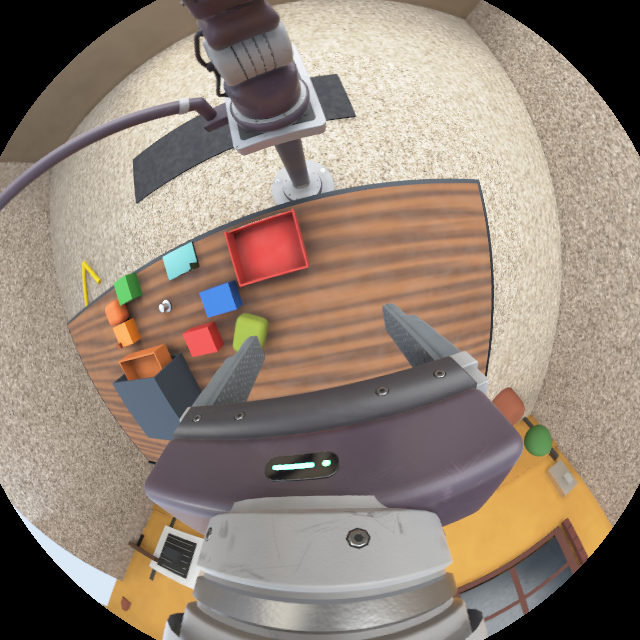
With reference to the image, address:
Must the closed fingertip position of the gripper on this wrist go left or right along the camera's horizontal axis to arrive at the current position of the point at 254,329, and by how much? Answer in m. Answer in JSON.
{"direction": "left", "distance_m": 0.152}

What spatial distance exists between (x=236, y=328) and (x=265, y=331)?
2.79 inches

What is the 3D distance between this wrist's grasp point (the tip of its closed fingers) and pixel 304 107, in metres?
0.330

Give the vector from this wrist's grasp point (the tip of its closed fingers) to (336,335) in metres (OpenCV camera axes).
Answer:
(0.041, 0.028, 0.361)

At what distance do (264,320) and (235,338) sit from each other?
0.084m

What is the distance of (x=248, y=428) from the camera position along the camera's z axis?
62mm

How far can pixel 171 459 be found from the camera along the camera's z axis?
4.9 cm

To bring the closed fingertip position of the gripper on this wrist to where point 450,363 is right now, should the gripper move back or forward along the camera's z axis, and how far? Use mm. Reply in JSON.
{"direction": "back", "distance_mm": 119}

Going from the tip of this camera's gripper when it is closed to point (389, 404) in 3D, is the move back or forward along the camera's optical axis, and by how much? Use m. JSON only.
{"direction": "back", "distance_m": 0.127}

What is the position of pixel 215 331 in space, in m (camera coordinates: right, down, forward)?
(-0.277, 0.031, 0.528)

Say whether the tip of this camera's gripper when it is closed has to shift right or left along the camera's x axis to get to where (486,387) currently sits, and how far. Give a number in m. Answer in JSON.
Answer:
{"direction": "right", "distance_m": 0.065}

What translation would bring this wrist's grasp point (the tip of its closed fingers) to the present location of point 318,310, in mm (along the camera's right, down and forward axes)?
(-5, -34, 340)

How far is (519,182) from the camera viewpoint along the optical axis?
0.972m

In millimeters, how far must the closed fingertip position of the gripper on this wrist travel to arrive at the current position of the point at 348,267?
339

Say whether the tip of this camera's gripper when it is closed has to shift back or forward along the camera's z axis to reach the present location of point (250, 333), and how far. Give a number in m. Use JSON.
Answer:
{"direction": "forward", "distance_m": 0.302}

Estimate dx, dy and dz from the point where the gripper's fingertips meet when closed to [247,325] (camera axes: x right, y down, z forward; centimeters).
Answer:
(-16.9, 0.1, 29.7)

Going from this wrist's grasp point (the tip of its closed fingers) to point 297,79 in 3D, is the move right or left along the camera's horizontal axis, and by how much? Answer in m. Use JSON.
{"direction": "left", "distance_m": 0.031}

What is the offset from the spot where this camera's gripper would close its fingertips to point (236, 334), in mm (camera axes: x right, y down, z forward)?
(-201, 23, 305)

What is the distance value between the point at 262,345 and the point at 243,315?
3.39 inches

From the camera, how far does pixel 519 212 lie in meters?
1.064
